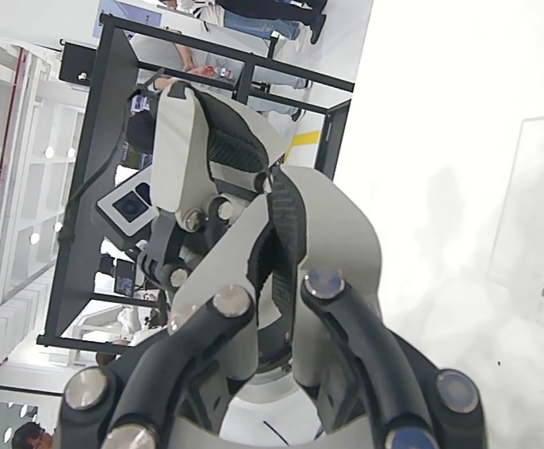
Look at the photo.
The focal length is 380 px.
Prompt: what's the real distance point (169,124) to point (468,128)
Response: approximately 25.5 centimeters

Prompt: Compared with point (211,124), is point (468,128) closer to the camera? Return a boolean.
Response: false

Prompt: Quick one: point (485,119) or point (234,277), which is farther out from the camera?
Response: point (485,119)

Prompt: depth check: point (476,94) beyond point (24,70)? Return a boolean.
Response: false

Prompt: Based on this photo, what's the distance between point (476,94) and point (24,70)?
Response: approximately 474.7 centimeters

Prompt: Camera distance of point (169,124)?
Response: approximately 14.4 centimeters

